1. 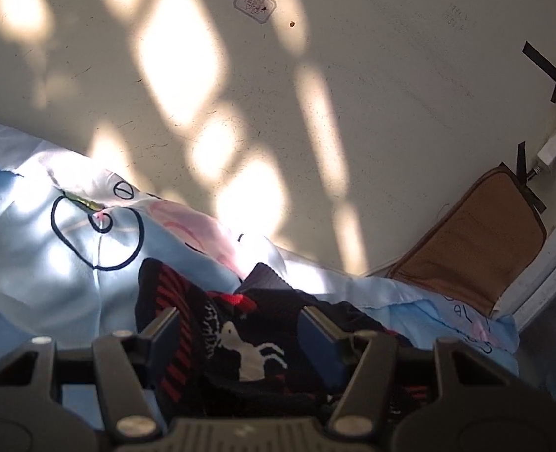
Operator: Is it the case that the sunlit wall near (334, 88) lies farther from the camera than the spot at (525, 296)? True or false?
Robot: false
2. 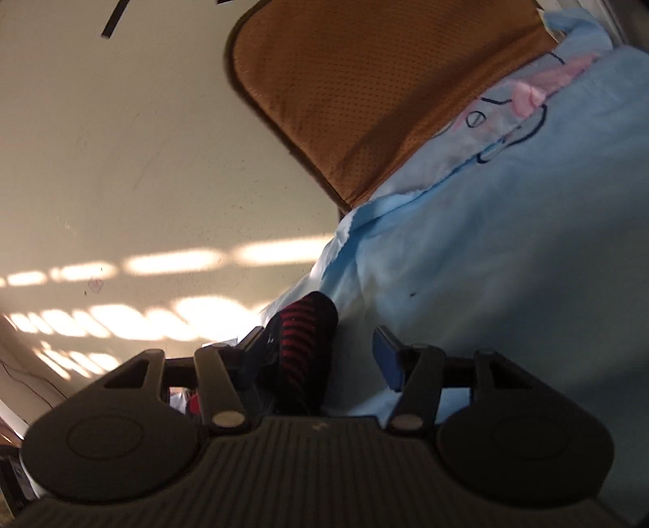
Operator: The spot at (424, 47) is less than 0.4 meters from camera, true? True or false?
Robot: true
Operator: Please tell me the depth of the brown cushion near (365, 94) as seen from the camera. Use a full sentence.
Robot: The brown cushion near (365, 94) has a depth from the camera of 0.229 meters.
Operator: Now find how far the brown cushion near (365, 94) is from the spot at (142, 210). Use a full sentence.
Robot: From the spot at (142, 210) to the brown cushion near (365, 94) it is 0.286 meters.
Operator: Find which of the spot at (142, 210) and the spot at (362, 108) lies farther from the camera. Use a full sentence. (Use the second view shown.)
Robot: Between the spot at (142, 210) and the spot at (362, 108), the greater distance from the camera belongs to the spot at (142, 210).
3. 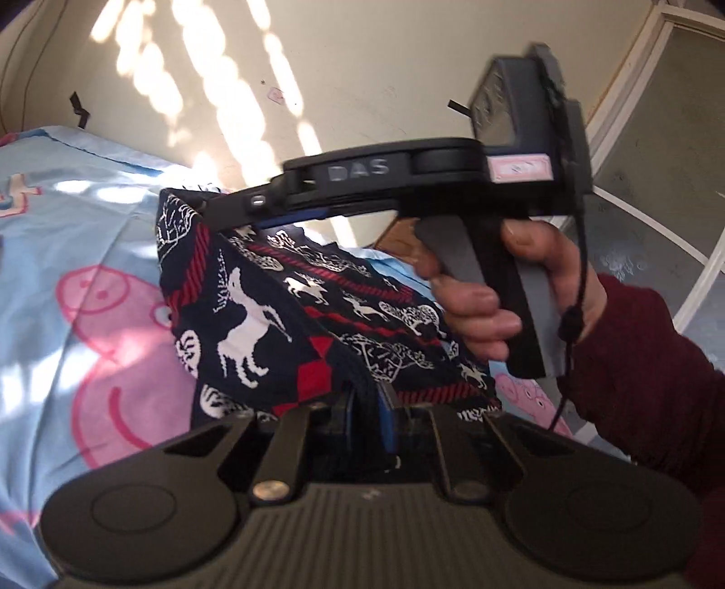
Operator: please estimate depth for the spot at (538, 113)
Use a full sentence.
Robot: In camera coordinates, the spot at (538, 113) has a depth of 0.115 meters.
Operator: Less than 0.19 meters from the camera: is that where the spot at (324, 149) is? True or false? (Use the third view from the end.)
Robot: false
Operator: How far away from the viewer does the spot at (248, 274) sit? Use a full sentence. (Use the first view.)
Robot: The distance from the camera to the spot at (248, 274) comes out to 0.300 meters.
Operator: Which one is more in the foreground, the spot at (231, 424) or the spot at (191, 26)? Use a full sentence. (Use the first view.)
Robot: Depth-wise, of the spot at (231, 424) and the spot at (191, 26), the nearer is the spot at (231, 424).
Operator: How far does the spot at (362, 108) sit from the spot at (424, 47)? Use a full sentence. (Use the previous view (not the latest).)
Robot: In the real scene, the spot at (424, 47) and the spot at (362, 108) are separated by 0.084 meters, point to point.
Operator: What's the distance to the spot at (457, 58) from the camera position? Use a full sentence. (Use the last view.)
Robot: The camera is separated from the spot at (457, 58) by 0.546 meters.
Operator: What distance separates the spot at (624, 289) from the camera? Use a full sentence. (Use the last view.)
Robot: Looking through the camera, the spot at (624, 289) is about 0.198 meters away.
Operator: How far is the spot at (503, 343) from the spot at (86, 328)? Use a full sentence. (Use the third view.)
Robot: Taking depth into account, the spot at (503, 343) and the spot at (86, 328) are 0.271 meters apart.
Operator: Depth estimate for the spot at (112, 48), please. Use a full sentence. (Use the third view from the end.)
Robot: Seen from the camera, the spot at (112, 48) lies at a depth of 0.263 meters.
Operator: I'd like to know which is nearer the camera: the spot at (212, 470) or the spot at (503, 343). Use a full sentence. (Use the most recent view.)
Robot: From the camera's viewpoint, the closer of the spot at (212, 470) and the spot at (503, 343) is the spot at (212, 470).
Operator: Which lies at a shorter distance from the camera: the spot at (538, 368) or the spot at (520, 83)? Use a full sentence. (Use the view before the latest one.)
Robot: Weighing the spot at (538, 368) against the spot at (520, 83) for camera distance, the nearer is the spot at (538, 368).
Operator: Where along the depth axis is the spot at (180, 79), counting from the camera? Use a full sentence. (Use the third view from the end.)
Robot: Measured from the camera, the spot at (180, 79) is 0.298 meters away.
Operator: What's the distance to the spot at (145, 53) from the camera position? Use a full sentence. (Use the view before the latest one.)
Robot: From where the picture was taken, the spot at (145, 53) is about 0.228 meters away.
